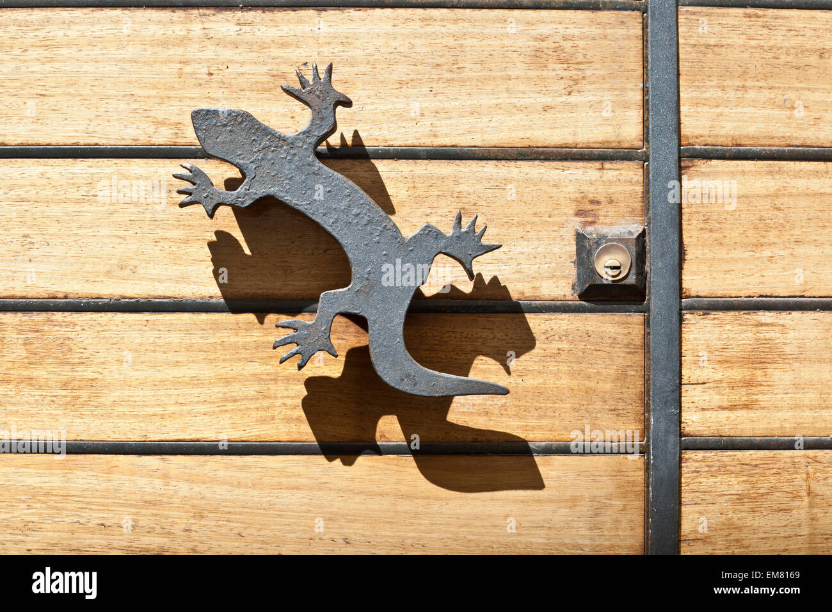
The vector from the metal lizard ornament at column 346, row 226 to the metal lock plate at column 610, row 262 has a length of 0.196 m.
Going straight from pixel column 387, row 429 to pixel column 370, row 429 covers 0.013 m.
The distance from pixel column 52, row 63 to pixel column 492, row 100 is 0.331 m.
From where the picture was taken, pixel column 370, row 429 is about 0.559 m away.
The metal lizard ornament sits 0.519 m from the camera.
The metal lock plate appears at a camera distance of 0.549 m.
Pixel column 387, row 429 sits 0.559 m from the camera.
